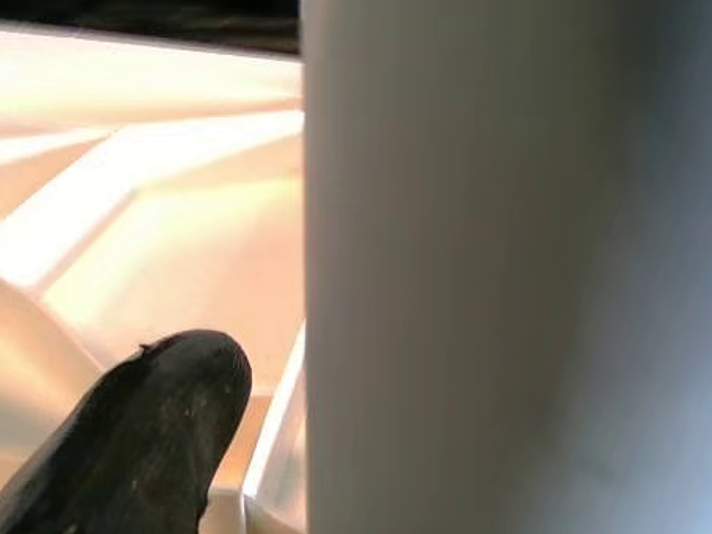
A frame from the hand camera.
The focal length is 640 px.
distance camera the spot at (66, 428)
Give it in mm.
71 millimetres.
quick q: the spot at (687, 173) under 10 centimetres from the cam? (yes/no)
Yes.
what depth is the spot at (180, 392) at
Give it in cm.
7.9 centimetres.
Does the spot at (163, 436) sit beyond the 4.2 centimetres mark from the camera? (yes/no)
Yes.
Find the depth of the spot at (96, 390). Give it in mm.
79 millimetres.
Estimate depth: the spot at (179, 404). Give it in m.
0.077 metres.
